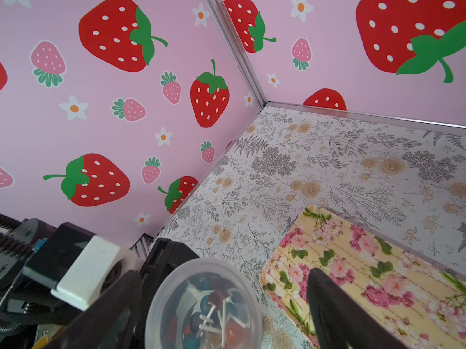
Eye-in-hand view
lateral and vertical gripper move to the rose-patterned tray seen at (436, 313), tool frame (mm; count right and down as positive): [314, 216]
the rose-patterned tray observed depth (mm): 288
